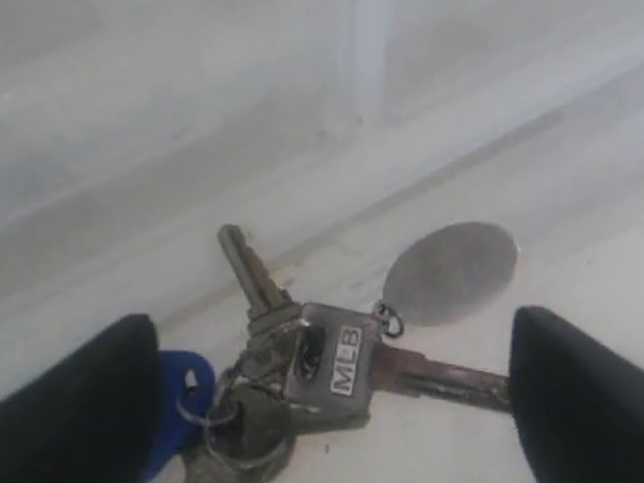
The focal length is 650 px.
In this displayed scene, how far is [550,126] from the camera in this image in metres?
0.294

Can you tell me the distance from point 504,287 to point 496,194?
4.3 centimetres

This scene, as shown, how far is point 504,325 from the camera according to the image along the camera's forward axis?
256mm

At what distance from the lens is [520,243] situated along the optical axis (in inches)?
10.66

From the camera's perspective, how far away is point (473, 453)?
0.237m

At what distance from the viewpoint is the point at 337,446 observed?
0.242 metres

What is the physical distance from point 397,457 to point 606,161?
0.156 m

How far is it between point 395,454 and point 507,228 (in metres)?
0.103

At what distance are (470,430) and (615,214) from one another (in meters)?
0.111

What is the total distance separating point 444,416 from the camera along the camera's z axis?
243mm

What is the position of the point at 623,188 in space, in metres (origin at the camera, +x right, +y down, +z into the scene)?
(0.130, -0.023, 0.278)

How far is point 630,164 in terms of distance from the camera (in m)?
0.283

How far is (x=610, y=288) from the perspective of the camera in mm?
259

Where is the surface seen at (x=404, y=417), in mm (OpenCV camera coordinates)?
(31, 65, 244)

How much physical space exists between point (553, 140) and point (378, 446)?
0.155 metres

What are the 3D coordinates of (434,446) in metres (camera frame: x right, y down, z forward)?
(0.041, 0.074, 0.239)

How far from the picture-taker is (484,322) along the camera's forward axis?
10.12 inches
